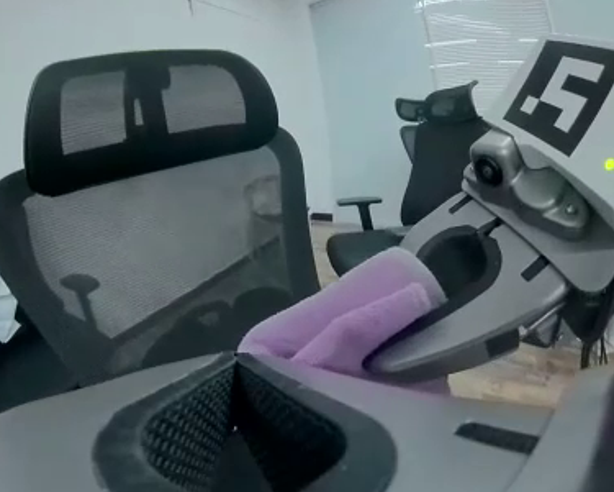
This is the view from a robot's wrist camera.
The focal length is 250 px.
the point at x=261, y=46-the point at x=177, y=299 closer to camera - The point at x=177, y=299.
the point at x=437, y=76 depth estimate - 1.9 meters.
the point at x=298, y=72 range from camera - 2.3 meters.
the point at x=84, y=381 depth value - 0.2 meters.
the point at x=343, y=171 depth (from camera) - 2.7 meters.
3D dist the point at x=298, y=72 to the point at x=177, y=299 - 2.8 meters.
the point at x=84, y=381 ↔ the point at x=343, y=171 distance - 2.7 meters.
